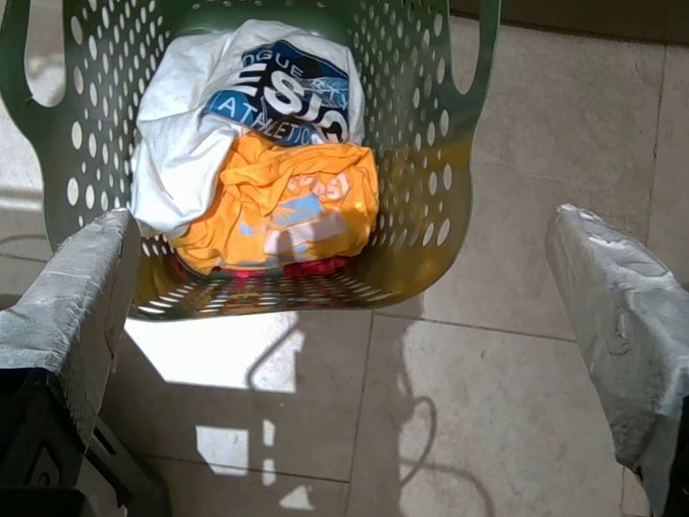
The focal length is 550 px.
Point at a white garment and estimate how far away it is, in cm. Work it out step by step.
Location: (208, 68)
Endpoints: (132, 159), (348, 50)
Span in pixels = sqrt((348 - 132)^2 + (159 - 50)^2) = 242 px
Physical span ≈ 23.4 cm
Distance from the camera = focal length * physical span / span in pixels = 550 * 23.4 / 242 = 53.2 cm
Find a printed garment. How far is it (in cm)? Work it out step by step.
Location: (294, 208)
Endpoints: (269, 141), (277, 266)
Span in pixels = sqrt((277 - 269)^2 + (266 - 141)^2) = 125 px
Physical span ≈ 12.0 cm
Distance from the camera = focal length * physical span / span in pixels = 550 * 12.0 / 125 = 52.8 cm
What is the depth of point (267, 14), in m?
0.641
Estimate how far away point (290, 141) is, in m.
0.521
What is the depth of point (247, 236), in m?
0.525
